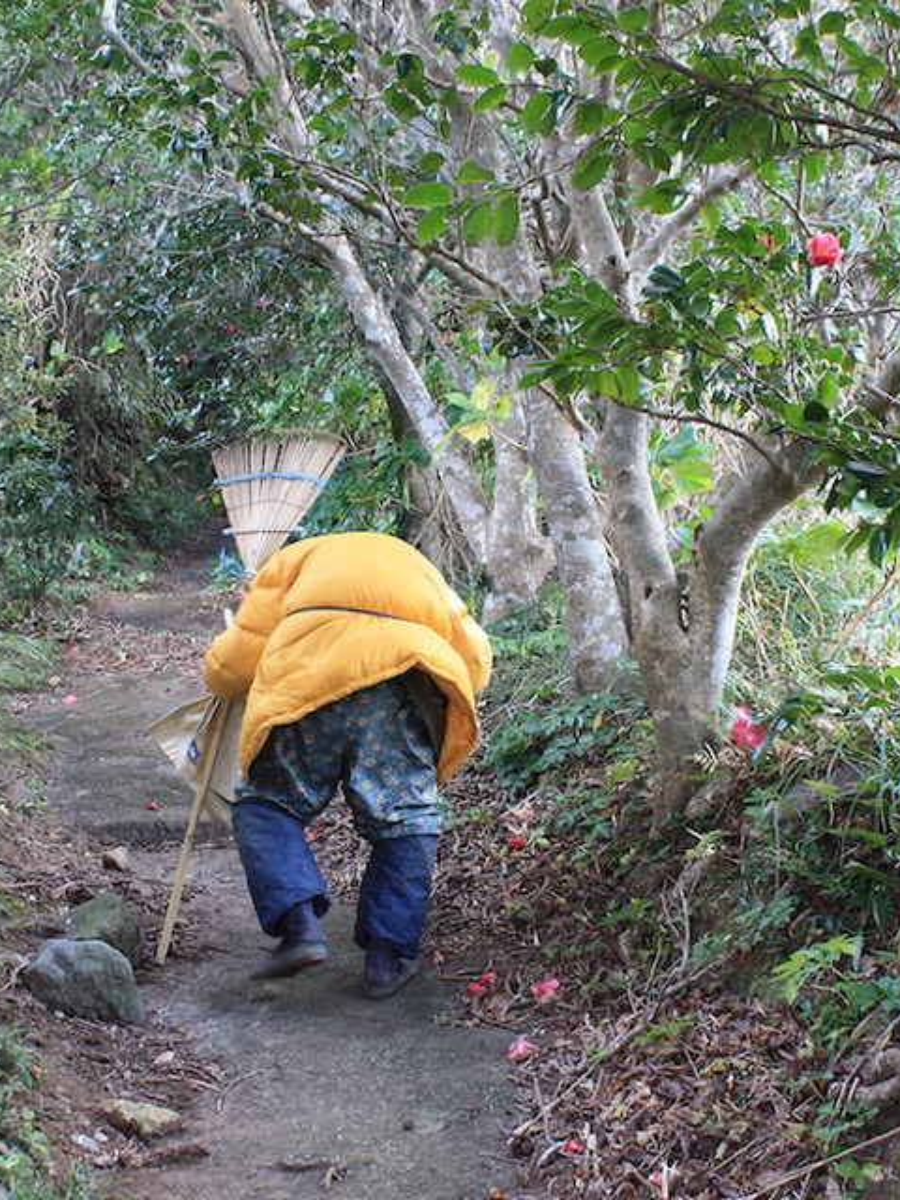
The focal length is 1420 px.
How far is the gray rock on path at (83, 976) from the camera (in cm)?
441.2
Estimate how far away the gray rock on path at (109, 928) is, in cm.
493.8
